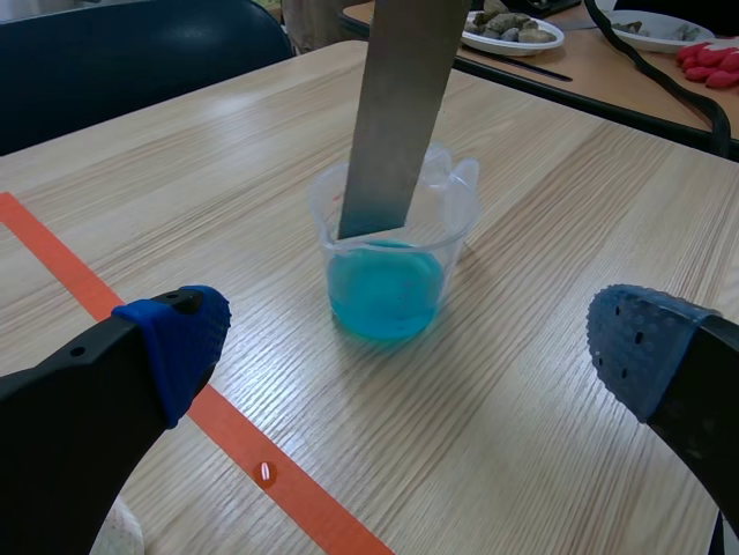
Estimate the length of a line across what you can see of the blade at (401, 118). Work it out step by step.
Actual size: about 3.5 cm
Endpoints: (358, 111), (434, 124)
Apparent size = sqrt((434 - 358)^2 + (124 - 111)^2) = 77 px
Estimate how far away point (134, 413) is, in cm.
8.2
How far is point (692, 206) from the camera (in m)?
0.42
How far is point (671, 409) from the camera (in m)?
0.08
